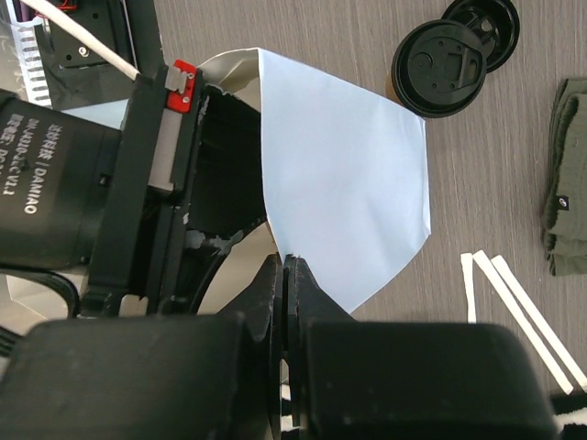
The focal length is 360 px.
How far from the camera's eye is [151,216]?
12.5 cm

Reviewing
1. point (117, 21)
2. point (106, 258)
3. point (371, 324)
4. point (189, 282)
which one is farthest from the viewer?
point (117, 21)

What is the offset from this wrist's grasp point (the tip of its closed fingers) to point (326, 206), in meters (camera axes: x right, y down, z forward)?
(0.019, -0.024, 0.029)

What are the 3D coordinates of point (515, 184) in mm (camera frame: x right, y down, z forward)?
(279, -44, 449)

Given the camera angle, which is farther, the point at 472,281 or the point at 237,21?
the point at 472,281

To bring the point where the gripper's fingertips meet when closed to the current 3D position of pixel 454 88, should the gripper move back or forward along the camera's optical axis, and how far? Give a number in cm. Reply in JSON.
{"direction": "forward", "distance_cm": 18.2}

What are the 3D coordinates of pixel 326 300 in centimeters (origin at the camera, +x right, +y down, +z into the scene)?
(0.8, 2.1, 9.4)

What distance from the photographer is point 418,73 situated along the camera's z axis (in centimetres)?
33.1

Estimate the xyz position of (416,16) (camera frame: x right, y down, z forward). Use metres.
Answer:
(0.143, -0.238, 0.418)

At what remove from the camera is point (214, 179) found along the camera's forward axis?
0.150 m

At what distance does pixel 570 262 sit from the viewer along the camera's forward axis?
452mm

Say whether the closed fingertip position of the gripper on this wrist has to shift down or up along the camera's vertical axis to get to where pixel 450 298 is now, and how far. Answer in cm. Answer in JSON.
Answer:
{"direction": "down", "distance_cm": 8.6}

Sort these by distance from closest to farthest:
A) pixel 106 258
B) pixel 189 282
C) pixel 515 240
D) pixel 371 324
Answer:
pixel 371 324
pixel 106 258
pixel 189 282
pixel 515 240

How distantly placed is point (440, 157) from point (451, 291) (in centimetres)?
17.5

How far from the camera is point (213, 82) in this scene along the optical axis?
148mm

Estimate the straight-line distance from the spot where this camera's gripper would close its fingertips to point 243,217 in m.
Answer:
0.028

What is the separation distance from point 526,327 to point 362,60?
1.345ft

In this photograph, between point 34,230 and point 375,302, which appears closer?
point 34,230

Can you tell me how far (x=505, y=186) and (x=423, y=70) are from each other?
0.212 metres

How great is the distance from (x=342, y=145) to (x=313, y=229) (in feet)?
0.172

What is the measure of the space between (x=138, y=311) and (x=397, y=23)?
43.9cm

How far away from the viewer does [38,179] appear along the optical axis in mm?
106

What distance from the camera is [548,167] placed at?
0.446 metres

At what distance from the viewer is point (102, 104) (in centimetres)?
42.8

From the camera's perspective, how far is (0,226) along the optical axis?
0.341 ft

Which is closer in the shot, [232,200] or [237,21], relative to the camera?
[232,200]

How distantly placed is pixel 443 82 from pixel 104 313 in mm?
337
